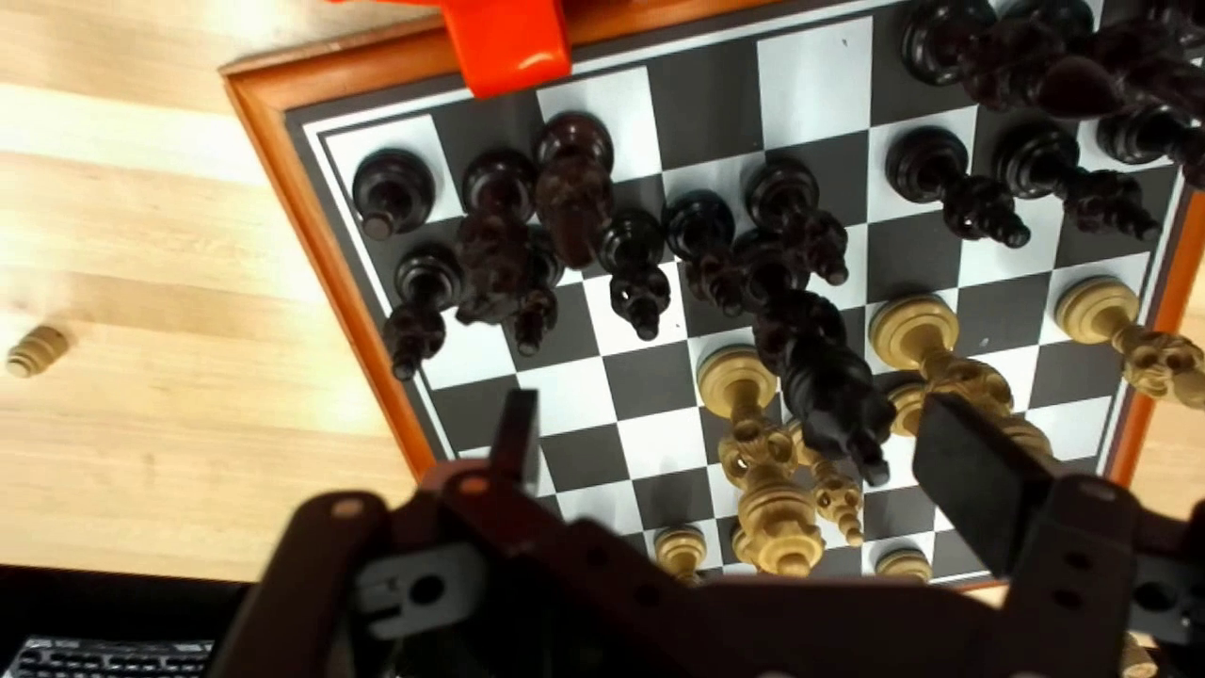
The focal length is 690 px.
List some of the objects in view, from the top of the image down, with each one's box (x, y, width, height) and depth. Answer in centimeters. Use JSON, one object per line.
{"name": "red plastic object", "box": [376, 0, 195, 98], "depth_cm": 18.6}
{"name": "chessboard", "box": [283, 0, 906, 586], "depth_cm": 33.8}
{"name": "black chess piece", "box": [901, 0, 223, 120], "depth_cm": 19.2}
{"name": "black chess piece", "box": [1097, 105, 108, 85], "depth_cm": 24.9}
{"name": "black chess piece", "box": [534, 112, 80, 157], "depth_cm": 24.3}
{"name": "black chess piece", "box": [994, 122, 167, 120], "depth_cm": 25.4}
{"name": "black chess piece", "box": [886, 127, 145, 122], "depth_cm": 25.3}
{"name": "black chess piece", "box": [352, 149, 83, 92], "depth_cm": 24.8}
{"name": "black chess piece", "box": [456, 151, 79, 173], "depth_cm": 21.3}
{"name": "black chess piece", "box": [746, 159, 102, 126], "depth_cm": 25.7}
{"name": "black chess piece", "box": [662, 190, 81, 127], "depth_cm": 26.2}
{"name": "black chess piece", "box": [595, 210, 75, 131], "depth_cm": 26.5}
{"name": "black chess piece", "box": [383, 245, 80, 135], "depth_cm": 27.1}
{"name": "beige wooden chess piece", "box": [1055, 277, 150, 133], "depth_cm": 25.8}
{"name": "black chess piece", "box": [753, 289, 143, 196], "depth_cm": 22.9}
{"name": "beige wooden chess piece", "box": [869, 296, 182, 162], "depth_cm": 29.2}
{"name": "beige wooden chess piece", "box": [698, 347, 126, 230], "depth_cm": 24.0}
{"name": "beige wooden chess piece", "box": [788, 419, 76, 127], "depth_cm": 29.7}
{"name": "beige wooden chess piece", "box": [876, 548, 57, 36], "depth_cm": 38.7}

